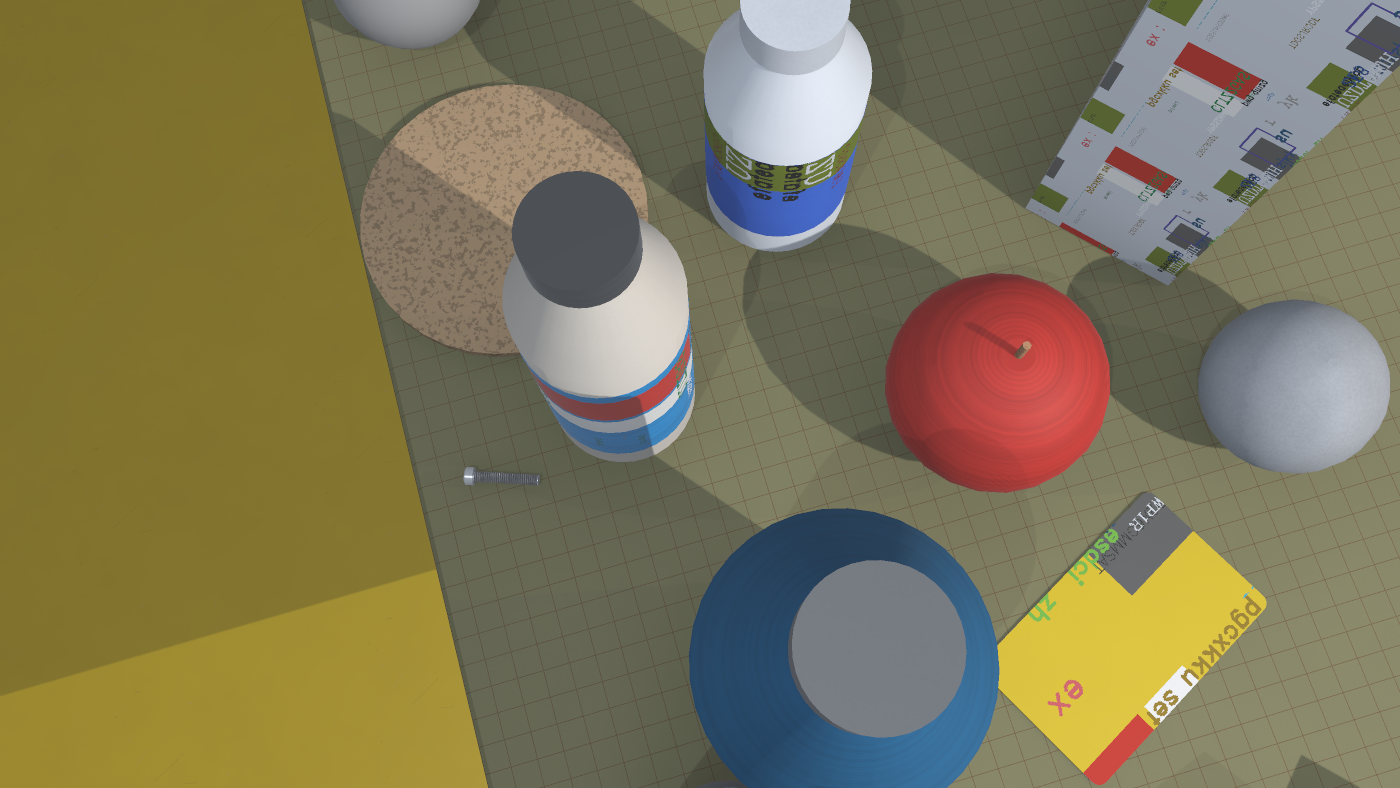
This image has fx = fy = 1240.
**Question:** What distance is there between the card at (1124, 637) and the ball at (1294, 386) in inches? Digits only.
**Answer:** 3.9

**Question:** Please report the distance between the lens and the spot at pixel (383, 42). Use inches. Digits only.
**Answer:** 17.7

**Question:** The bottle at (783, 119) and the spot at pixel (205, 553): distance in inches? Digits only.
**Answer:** 35.2

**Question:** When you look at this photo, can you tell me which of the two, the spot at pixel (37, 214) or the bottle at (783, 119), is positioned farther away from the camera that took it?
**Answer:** spot at pixel (37, 214)

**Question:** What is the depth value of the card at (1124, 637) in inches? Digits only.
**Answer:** 16.3

